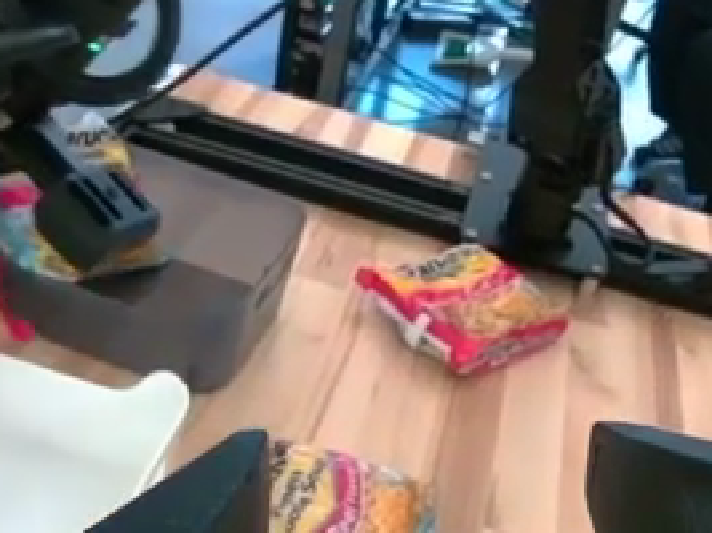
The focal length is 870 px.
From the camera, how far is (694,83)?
2.335 meters

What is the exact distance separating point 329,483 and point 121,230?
19.6cm

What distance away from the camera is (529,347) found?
2.121 feet

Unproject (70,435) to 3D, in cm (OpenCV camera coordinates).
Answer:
(-16.0, 9.5, 47.8)

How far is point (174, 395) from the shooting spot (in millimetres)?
451

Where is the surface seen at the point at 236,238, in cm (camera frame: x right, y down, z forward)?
(-8.7, -2.0, 62.9)

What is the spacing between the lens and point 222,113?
0.859 meters

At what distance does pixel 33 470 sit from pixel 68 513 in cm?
3.5

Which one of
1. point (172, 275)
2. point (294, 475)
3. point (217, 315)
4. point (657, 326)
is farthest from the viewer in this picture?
point (657, 326)

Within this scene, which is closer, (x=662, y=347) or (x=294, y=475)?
(x=294, y=475)

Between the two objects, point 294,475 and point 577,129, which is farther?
point 577,129

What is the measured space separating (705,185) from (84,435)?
6.928 ft

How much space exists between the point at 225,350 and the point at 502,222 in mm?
314

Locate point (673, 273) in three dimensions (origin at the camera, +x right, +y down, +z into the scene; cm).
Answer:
(27.3, 0.6, 74.7)

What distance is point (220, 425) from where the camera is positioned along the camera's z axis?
1.771 ft

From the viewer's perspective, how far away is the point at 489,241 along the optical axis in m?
0.737

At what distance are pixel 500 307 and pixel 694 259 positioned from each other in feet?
0.770

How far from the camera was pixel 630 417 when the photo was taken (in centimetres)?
62.1

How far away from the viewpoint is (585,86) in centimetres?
66.1

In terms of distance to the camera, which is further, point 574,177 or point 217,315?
point 574,177

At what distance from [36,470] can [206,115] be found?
0.434m

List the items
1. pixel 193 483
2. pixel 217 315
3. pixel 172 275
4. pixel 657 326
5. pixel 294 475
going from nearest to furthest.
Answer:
pixel 193 483 < pixel 294 475 < pixel 217 315 < pixel 172 275 < pixel 657 326

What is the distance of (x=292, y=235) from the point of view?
60.7cm
